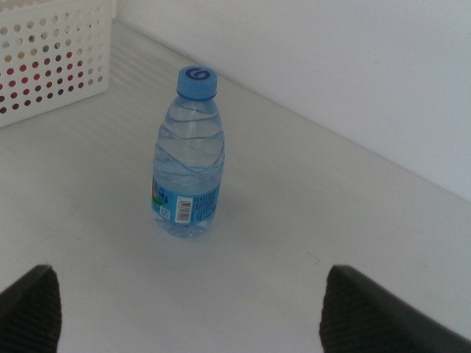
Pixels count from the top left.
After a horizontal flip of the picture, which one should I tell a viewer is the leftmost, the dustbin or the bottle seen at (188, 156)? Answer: the bottle
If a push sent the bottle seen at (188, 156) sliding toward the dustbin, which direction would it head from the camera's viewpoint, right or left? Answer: left
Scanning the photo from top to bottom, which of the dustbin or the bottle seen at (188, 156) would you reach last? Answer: the bottle
